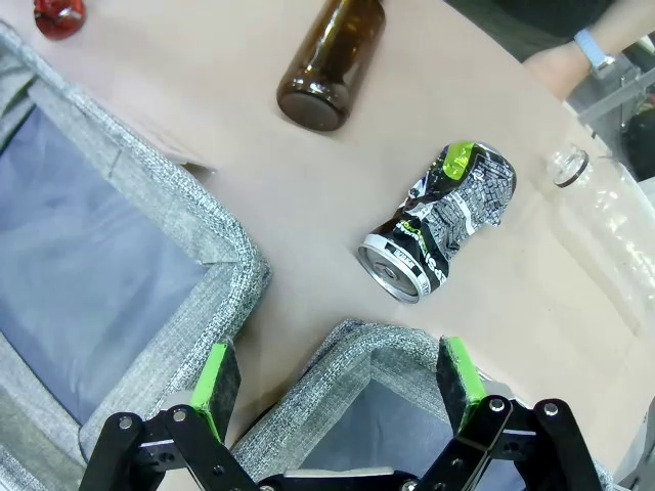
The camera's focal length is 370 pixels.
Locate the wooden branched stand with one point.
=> wooden branched stand not visible
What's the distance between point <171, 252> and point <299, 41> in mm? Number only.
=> 209
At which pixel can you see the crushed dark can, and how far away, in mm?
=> <440, 219>, 240 mm
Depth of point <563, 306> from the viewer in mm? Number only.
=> 292
